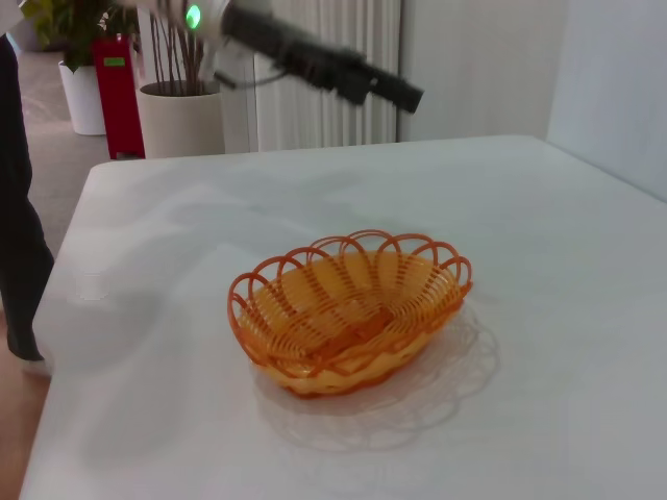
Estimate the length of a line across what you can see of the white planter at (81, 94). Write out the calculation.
Physical span ≈ 32.8 cm
Edges: (77, 70), (89, 135)
Span in the image = √((89 - 77)² + (135 - 70)²) = 66 px
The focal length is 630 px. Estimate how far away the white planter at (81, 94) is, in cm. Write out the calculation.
Distance = focal length × physical span / span in the image = 630 × 32.8 / 66 = 313.1 cm
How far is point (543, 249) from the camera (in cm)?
56.9
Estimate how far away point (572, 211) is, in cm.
65.0
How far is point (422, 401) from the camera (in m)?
0.378
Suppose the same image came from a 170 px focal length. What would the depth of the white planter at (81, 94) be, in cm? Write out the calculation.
Distance = focal length × physical span / span in the image = 170 × 32.8 / 66 = 84.5 cm
